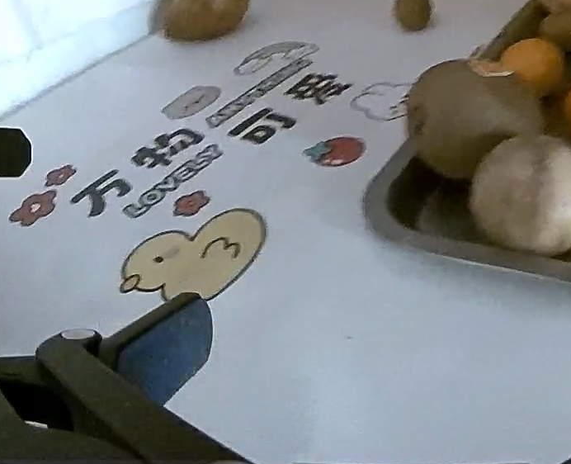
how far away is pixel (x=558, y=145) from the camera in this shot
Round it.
approx. 21 centimeters

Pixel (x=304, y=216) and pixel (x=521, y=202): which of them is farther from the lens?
pixel (x=304, y=216)

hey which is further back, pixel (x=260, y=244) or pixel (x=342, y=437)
pixel (x=260, y=244)

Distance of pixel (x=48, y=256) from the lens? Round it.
approx. 31 centimeters

